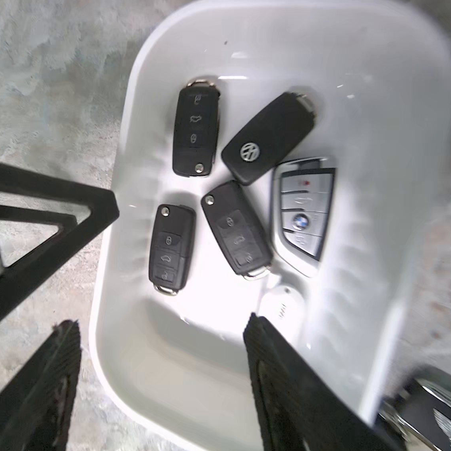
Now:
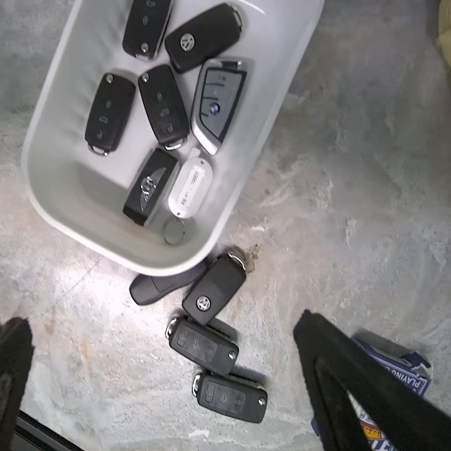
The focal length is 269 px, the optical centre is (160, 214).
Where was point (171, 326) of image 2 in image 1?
out of view
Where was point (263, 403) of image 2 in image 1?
out of view
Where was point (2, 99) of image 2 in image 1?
hidden
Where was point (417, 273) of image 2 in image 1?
out of view
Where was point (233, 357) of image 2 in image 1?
out of view
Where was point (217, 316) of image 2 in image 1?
out of view
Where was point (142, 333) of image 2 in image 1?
out of view
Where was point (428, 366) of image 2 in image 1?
out of view
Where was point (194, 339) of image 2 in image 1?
out of view
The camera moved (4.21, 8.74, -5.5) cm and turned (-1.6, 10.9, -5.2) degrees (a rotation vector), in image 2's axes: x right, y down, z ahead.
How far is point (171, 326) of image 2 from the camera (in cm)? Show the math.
Same point in image 1: out of view, so can't triangulate
Depth: about 26.2 cm
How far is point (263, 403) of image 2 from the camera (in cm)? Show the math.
Same point in image 1: out of view, so can't triangulate
Depth: about 24.6 cm
